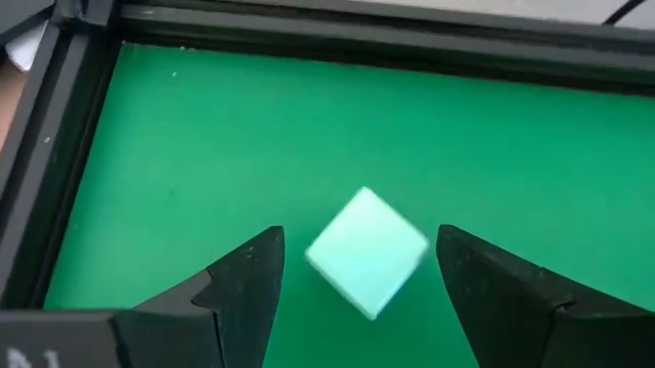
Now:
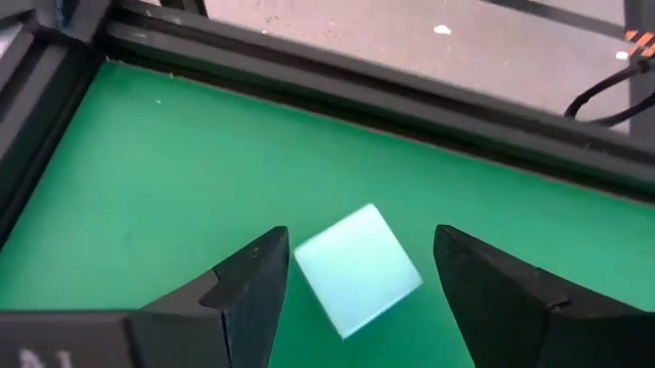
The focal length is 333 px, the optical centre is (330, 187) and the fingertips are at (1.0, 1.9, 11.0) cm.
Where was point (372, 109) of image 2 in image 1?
[371, 47]
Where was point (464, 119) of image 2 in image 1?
[463, 41]
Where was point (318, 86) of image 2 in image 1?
[318, 34]
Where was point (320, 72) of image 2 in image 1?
[317, 18]
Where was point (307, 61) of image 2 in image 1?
[302, 10]
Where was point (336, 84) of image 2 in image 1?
[334, 28]
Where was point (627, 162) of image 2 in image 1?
[637, 56]
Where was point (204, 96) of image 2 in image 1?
[215, 64]
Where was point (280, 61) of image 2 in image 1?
[279, 15]
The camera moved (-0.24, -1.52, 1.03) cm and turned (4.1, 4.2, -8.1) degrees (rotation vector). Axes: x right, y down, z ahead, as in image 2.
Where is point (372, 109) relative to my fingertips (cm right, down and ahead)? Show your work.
Match in image 1: (371, 47)
Lens distortion: small
Without the rotation = (371, 47) rotated by (-4.1, -4.2, 8.1) degrees = (363, 80)
Parallax in y = 80 - 109 = -29 px
Pixels from centre = 80 - 187 = -107 px
Depth = (focal length · move down - pixels from centre · move ahead) / parallax = (333 · (-1.52) - (-107) · 1.03) / (-29) = (-506.16 - (-110.21)) / (-29) = -395.95 / (-29) = 13.7 cm
Right of the camera = (x - centre x) · depth / focal length = (372 - 330) · 13.7 / 333 = 1.7 cm
Down from the camera = (y - centre y) · depth / focal length = (109 - 187) · 13.7 / 333 = -3.2 cm
Offset = (right, down, depth) - fingertips = (1.7, -3.2, 13.7) - (1.0, 1.9, 11.0) = (0.7, -5.1, 2.7) cm
Between the fingers? no
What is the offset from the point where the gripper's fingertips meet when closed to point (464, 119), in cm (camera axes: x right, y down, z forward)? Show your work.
Match in image 1: (463, 41)
Lens distortion: small
Without the rotation = (463, 41) rotated by (-4.1, -4.2, 8.1) degrees = (449, 89)
Parallax in y = 89 - 119 = -30 px
Pixels from centre = 89 - 187 = -98 px
Depth = (focal length · move down - pixels from centre · move ahead) / parallax = (333 · (-1.52) - (-98) · 1.03) / (-30) = (-506.16 - (-100.94)) / (-30) = -405.22 / (-30) = 13.5 cm
Right of the camera = (x - centre x) · depth / focal length = (464 - 330) · 13.5 / 333 = 5.4 cm
Down from the camera = (y - centre y) · depth / focal length = (119 - 187) · 13.5 / 333 = -2.8 cm
Offset = (right, down, depth) - fingertips = (5.4, -2.8, 13.5) - (1.0, 1.9, 11.0) = (4.4, -4.7, 2.5) cm
Between the fingers? no
